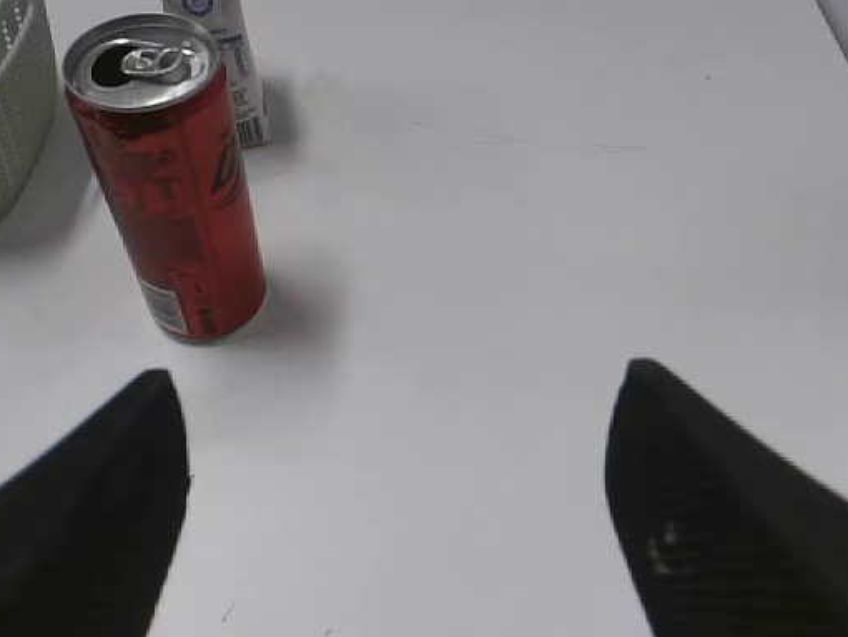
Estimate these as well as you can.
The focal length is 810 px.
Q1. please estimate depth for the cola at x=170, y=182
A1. 28.8 centimetres

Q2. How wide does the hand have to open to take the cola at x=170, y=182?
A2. 5.1 centimetres

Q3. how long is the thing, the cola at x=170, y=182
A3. 14.2 centimetres

